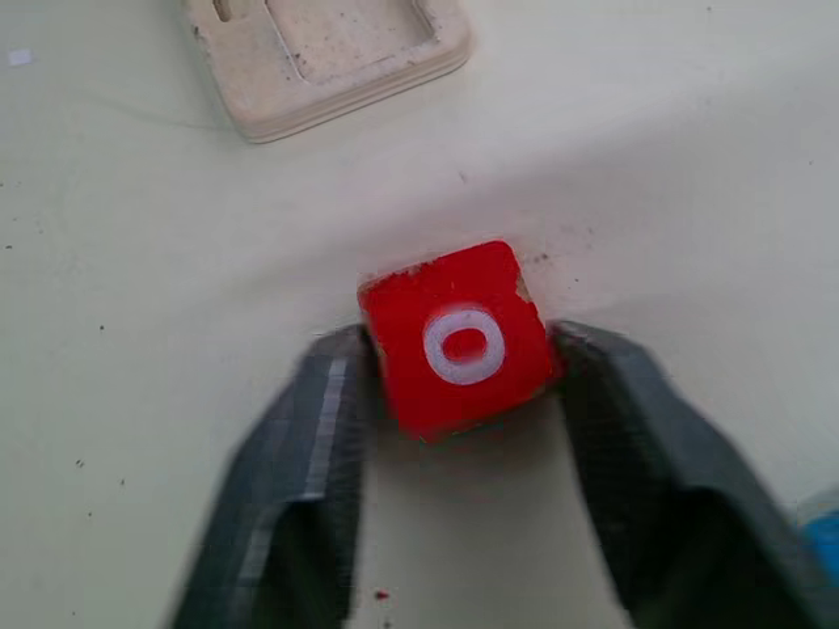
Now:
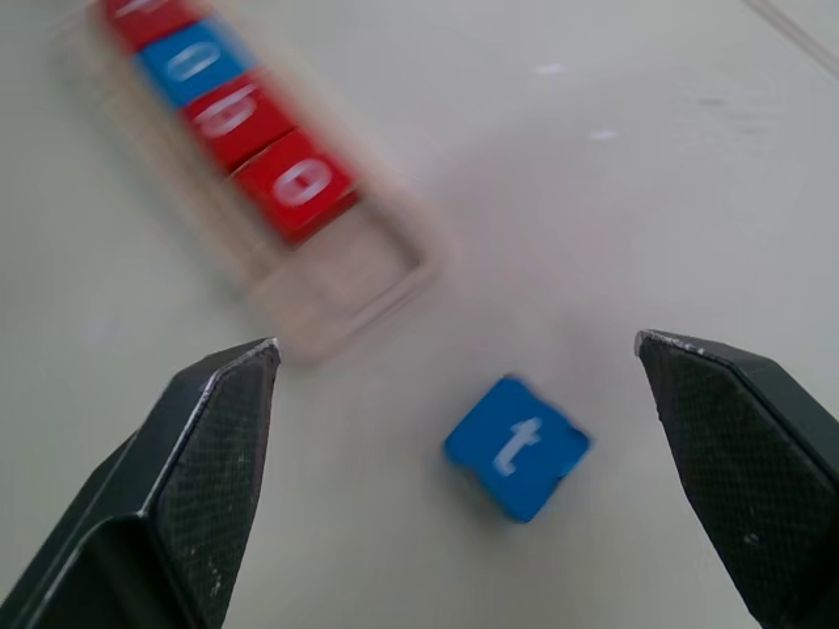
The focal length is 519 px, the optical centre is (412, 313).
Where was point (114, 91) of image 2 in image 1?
out of view
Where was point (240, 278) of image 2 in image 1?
[205, 27]
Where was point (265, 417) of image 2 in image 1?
on the gripper
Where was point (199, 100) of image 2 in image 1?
out of view
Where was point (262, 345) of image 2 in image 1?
on the gripper
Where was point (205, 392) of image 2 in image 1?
on the gripper
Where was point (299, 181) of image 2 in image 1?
out of view
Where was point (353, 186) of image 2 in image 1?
out of view
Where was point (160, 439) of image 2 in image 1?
on the gripper
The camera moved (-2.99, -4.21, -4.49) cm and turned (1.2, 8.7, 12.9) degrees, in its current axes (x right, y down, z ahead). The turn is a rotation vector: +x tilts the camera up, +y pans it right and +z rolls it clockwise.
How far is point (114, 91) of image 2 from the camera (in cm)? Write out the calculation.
Same point in image 1: out of view, so can't triangulate
Depth ≈ 18.5 cm
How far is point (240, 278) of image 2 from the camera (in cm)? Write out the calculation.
Same point in image 1: (205, 27)
Lens distortion: small
Corrected for the turn = (205, 27) rotated by (-1.2, -8.7, -12.9) degrees = (46, 83)
Disparity in y = 83 - 278 = -195 px
Pixels from centre = 83 - 313 = -230 px
Depth = (focal length × move down - pixels from centre × move ahead) / disparity = (519 × (-4.21) - (-230) × (-4.49)) / (-195) = (-2184.99 - 1032.7) / (-195) = -3217.69 / (-195) = 16.5 cm
